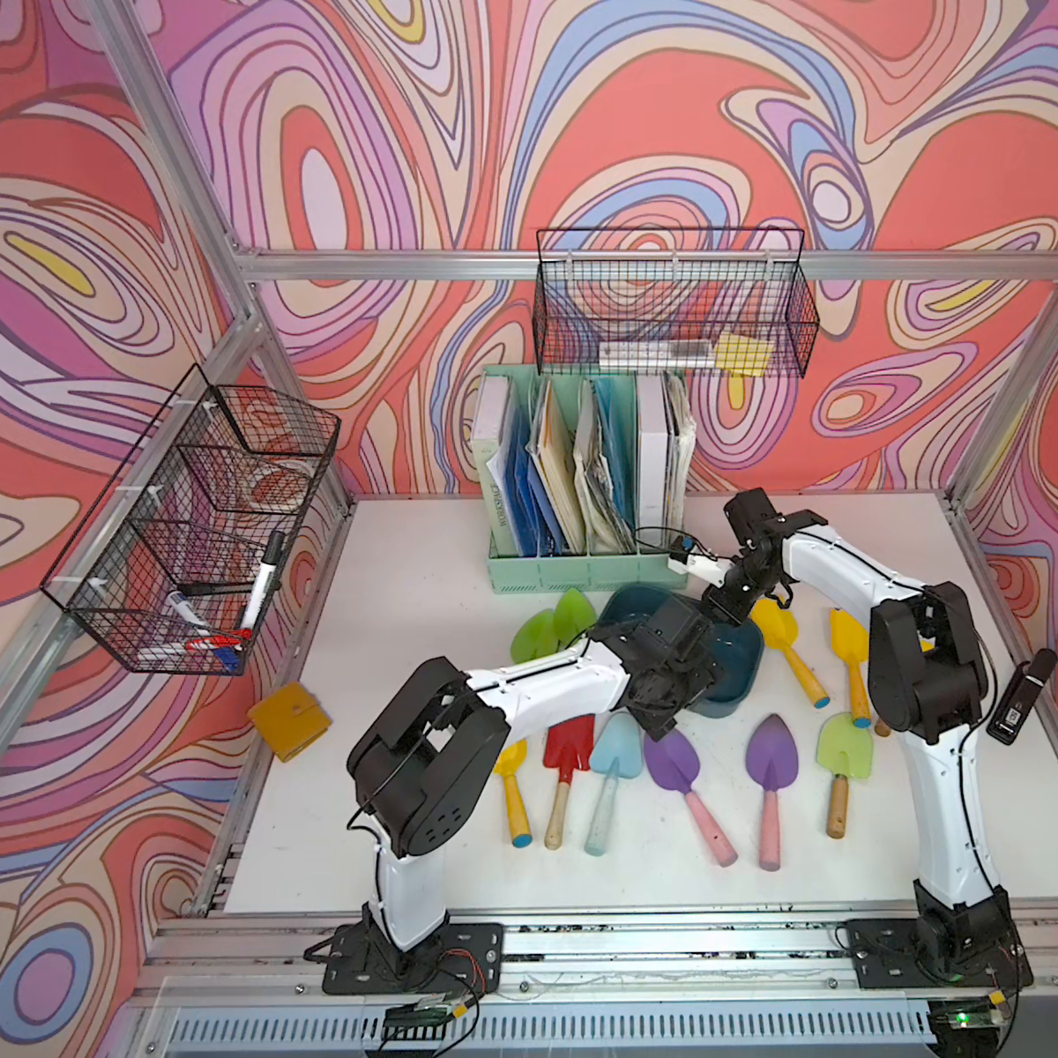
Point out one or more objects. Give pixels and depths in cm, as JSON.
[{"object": "yellow sticky note block", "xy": [292, 718], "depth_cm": 94.0}]
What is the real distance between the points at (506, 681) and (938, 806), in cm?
43.7
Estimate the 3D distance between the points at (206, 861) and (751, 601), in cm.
82.2
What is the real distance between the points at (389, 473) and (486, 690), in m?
0.827
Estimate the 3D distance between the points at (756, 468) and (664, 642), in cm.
61.1
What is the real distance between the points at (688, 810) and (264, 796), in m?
0.576
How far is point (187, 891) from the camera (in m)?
0.834
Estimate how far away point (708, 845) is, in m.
0.818
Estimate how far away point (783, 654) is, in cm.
100.7
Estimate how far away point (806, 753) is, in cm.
91.3
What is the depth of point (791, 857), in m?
0.826
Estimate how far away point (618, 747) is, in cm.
90.4
